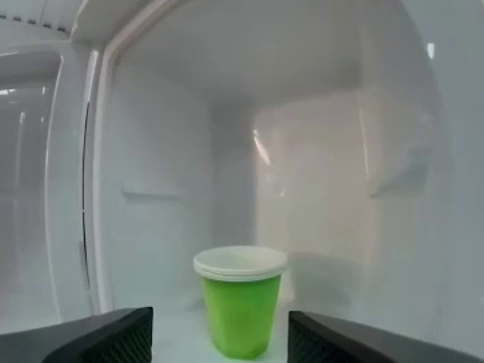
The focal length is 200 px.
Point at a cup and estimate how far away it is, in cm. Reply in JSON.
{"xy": [239, 303], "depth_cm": 12.9}
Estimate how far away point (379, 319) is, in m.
0.160
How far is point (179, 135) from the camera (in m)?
0.242
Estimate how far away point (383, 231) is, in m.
0.165
